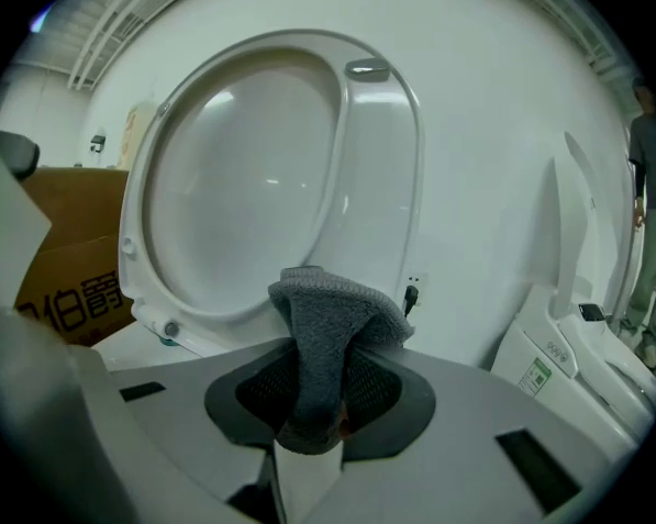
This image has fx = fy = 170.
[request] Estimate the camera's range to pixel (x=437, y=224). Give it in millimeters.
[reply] 329
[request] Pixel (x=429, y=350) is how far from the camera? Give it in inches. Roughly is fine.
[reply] 16
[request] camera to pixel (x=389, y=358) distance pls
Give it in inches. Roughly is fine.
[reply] 3
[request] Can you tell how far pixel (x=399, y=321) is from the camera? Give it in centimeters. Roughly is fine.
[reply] 9
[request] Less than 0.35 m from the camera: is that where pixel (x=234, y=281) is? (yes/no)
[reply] Yes
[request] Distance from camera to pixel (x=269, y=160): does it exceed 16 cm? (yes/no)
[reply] No
